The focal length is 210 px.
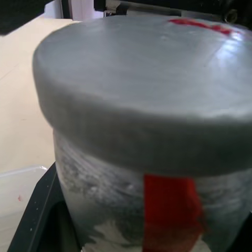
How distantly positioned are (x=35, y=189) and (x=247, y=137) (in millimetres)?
71

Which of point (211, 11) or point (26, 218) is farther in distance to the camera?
point (211, 11)

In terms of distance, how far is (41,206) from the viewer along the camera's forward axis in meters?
0.06

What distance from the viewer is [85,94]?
63 millimetres

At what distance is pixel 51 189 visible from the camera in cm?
6.8

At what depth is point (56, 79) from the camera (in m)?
0.07

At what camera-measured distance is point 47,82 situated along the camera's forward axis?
0.07 m

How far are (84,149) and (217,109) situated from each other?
4.2 cm

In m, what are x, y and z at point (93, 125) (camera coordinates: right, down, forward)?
(-0.010, 0.000, 0.061)

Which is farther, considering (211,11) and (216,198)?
(211,11)

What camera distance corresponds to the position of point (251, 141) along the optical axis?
0.07m

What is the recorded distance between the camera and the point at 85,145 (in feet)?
0.21

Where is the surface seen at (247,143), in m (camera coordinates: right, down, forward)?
(0.038, 0.006, 0.065)

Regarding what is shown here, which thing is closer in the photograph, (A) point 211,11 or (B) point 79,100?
(B) point 79,100

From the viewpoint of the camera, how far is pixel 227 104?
6.4cm

